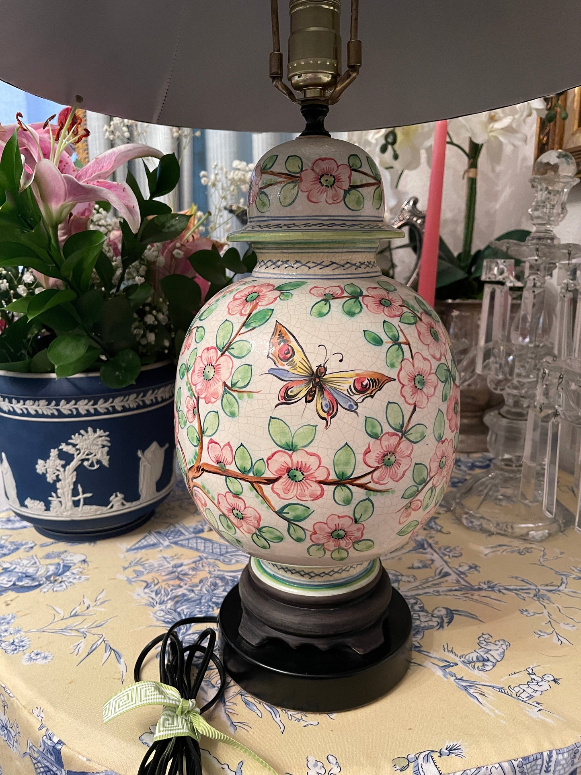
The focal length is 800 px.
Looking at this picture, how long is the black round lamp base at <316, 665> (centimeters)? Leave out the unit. 14.4
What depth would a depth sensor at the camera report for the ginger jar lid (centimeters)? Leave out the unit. 58.1
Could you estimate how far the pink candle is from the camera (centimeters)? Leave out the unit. 88.8
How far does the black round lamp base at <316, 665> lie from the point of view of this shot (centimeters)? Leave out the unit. 62.1
